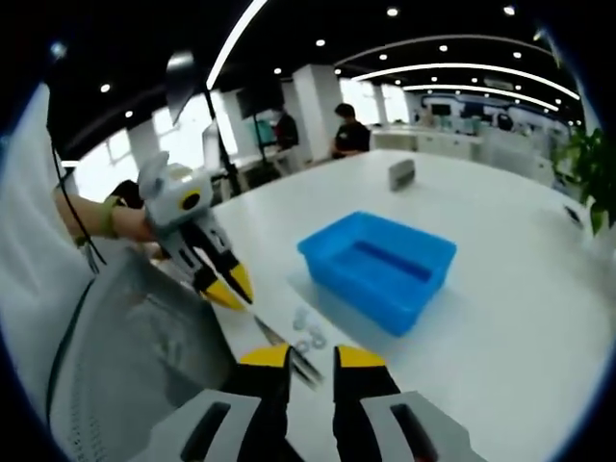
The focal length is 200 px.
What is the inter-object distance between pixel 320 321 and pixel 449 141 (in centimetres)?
265.5

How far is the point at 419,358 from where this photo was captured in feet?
0.506

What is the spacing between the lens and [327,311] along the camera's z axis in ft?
0.762

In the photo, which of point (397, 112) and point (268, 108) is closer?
point (268, 108)

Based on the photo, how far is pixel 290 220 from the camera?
18.37 inches

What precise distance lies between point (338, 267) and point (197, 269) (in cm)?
15.6

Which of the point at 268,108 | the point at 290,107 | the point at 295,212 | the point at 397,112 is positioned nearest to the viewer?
the point at 295,212

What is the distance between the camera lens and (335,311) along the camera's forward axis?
230 mm

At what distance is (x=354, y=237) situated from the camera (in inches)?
12.63

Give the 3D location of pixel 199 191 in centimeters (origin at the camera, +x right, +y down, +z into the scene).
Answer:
(-11.9, -6.0, 18.9)

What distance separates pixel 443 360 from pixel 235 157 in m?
4.427

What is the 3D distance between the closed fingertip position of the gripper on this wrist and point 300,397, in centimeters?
7.9

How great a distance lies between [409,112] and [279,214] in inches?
267.70

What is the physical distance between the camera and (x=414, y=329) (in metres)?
0.183

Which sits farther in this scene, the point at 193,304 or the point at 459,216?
the point at 459,216

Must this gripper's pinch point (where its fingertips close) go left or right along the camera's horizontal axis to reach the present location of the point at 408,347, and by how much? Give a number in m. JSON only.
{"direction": "right", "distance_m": 0.092}

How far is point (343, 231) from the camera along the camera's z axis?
0.998 feet

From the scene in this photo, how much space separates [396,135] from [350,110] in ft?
4.405

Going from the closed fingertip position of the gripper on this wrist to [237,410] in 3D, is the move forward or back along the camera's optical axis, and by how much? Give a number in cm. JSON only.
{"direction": "back", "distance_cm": 8.1}

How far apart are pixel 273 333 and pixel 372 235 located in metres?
0.198

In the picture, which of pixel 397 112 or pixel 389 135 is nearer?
pixel 389 135

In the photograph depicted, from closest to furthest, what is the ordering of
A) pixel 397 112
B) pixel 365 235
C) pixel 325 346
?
pixel 325 346
pixel 365 235
pixel 397 112

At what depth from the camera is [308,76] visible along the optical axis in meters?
2.874

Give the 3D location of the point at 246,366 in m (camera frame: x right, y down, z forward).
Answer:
(-0.027, 0.050, 0.073)

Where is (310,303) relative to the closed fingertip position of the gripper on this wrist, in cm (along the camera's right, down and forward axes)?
(-0.5, 0.9, 12.2)

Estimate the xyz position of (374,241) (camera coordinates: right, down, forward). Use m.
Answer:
(0.097, -0.009, 0.299)

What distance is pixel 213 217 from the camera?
240 mm
